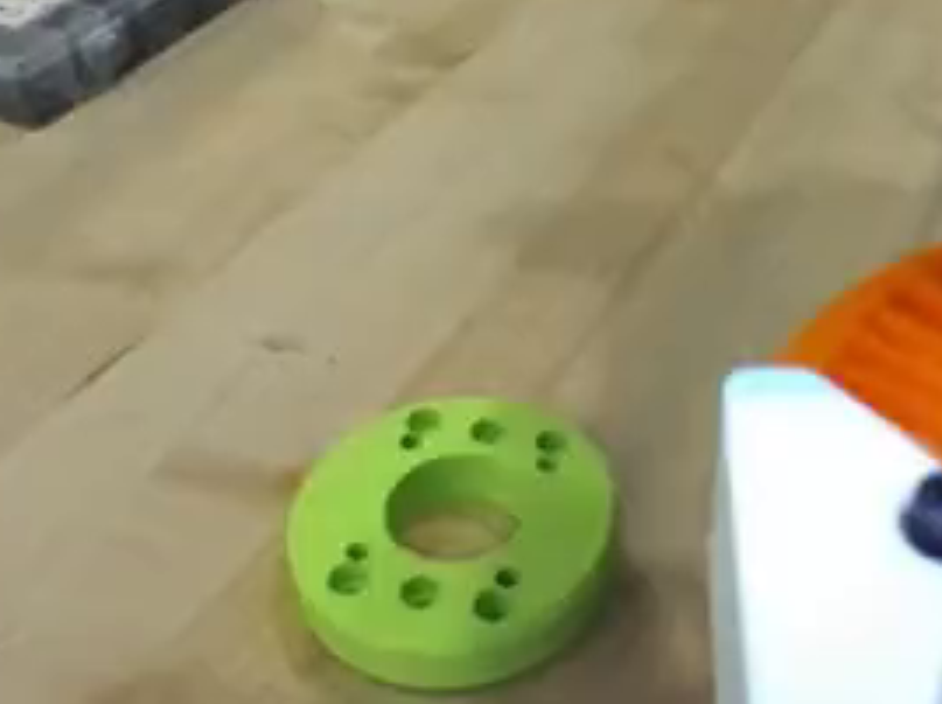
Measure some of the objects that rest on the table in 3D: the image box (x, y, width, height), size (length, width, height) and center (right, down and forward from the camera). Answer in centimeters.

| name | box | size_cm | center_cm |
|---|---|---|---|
| green plastic ring | [287, 399, 329, 291] | [8.5, 8.2, 2.1] | [-0.3, 5.2, 35.9] |

